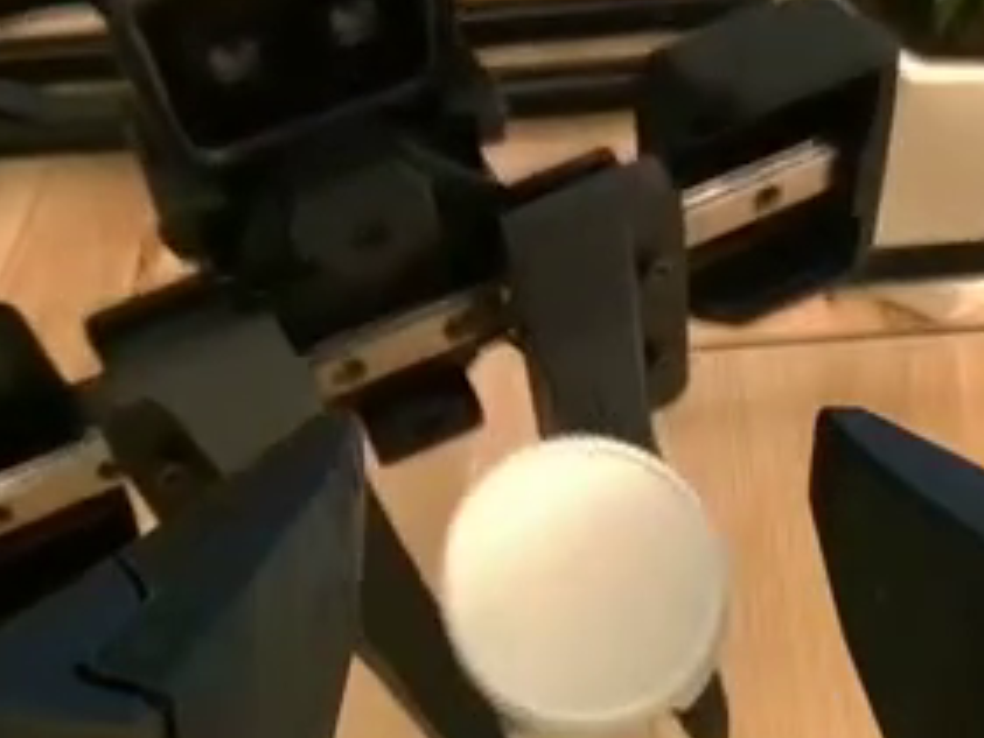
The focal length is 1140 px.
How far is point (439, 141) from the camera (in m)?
0.191
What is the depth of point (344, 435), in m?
0.099
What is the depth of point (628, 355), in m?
0.168
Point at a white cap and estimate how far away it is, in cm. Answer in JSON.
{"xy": [583, 596], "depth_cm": 10.3}
